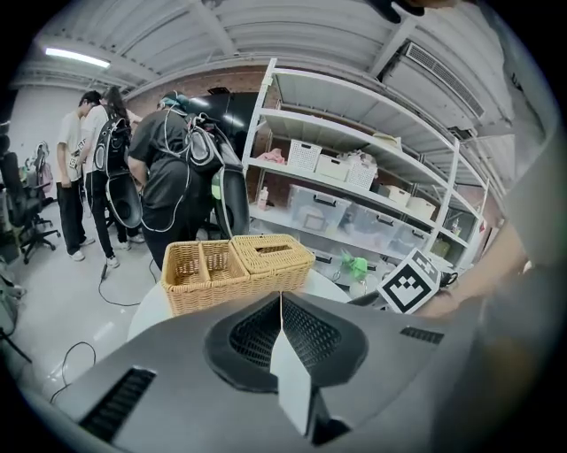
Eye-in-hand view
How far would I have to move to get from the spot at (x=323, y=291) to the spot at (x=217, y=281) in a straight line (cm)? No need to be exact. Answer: 30
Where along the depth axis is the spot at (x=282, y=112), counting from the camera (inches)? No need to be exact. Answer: 33
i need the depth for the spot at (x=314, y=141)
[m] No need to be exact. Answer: 1.29
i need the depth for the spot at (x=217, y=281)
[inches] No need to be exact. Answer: 7
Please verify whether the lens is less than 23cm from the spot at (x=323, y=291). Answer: No.
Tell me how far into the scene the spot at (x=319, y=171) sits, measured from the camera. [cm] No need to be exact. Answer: 97
